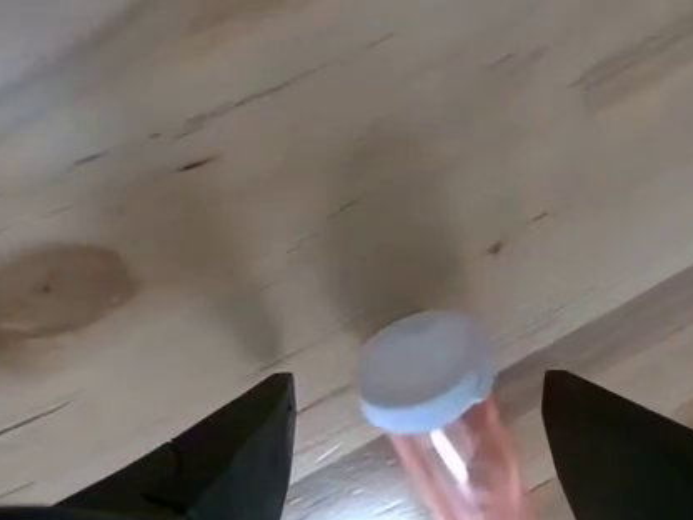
Q1. Robot, is the pink bottle near (453, 449) under 1.3 in from your finger tips? Write 1 for yes and 0 for no.
A1. 1

